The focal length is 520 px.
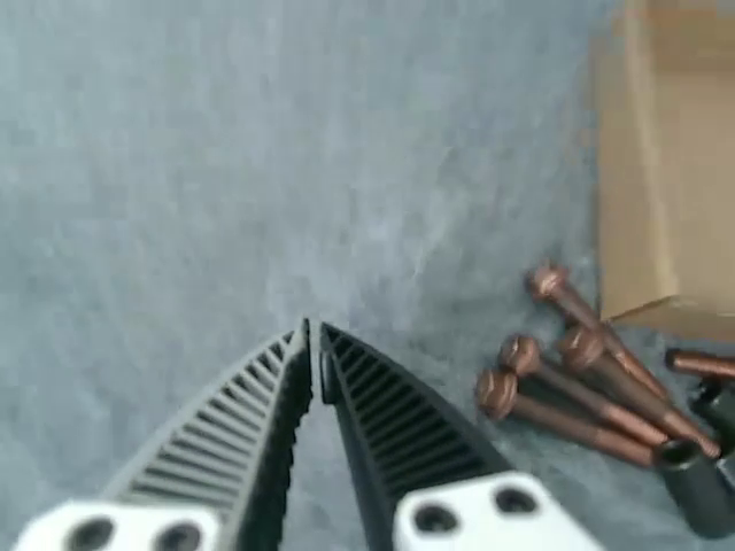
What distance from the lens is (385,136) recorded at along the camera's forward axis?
253 millimetres

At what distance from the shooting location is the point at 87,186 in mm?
236

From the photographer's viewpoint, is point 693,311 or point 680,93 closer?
point 693,311

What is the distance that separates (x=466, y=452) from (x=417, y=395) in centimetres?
1.7

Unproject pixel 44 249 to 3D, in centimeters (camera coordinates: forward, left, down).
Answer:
(22.3, 13.8, -1.2)

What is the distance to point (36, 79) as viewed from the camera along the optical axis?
0.854ft

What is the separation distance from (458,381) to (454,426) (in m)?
0.12

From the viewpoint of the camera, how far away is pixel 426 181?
244 mm

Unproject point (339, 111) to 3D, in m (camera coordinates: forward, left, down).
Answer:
(0.258, 0.013, -0.083)

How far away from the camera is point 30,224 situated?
22.7 centimetres

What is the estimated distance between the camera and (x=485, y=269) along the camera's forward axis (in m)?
0.23

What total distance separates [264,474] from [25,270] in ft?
0.61

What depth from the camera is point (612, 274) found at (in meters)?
0.22

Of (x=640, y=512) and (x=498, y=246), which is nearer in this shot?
(x=640, y=512)

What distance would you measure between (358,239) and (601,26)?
0.19m

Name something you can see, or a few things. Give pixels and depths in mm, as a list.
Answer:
- bolts [574, 396]: 203 mm

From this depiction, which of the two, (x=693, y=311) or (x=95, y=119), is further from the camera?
(x=95, y=119)

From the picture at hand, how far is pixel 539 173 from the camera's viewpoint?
0.25 metres
